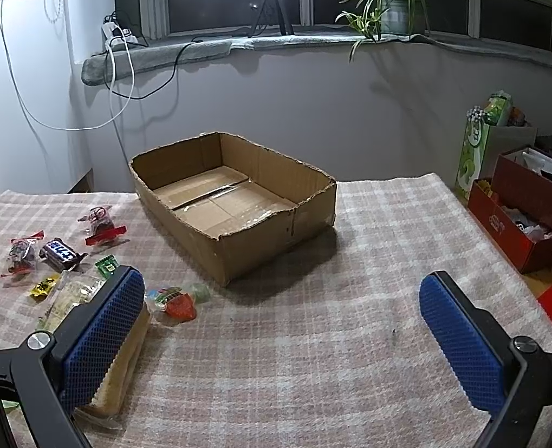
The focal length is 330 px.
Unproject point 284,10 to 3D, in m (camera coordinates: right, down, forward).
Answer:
(0.019, -0.522, 0.700)

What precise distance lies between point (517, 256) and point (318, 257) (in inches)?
22.09

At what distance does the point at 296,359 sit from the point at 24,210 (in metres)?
0.488

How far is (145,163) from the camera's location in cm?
45.8

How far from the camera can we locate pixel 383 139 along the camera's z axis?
835 mm

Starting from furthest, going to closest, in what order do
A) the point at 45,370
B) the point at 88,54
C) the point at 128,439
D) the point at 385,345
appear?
1. the point at 88,54
2. the point at 385,345
3. the point at 128,439
4. the point at 45,370

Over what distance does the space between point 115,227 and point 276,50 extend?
554 millimetres

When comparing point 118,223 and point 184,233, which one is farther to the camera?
point 118,223

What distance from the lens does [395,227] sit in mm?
389

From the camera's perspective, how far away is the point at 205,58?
718mm

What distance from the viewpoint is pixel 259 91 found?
0.765 m

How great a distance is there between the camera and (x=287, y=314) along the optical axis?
290 millimetres

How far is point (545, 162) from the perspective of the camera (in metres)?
0.651

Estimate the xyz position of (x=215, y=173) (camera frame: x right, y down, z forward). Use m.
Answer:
(-0.095, -0.079, 0.518)

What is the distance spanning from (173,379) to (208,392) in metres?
0.031

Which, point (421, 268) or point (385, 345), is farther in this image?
point (421, 268)

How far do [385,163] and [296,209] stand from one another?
0.634 m

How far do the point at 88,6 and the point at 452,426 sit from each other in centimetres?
114.3

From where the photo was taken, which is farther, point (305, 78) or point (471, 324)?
point (305, 78)

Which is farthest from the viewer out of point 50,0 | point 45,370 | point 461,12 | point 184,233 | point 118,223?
point 461,12

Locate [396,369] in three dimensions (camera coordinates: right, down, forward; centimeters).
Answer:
(9.2, 11.6, 23.1)

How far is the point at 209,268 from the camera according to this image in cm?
32.4

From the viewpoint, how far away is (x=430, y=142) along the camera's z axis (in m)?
0.839
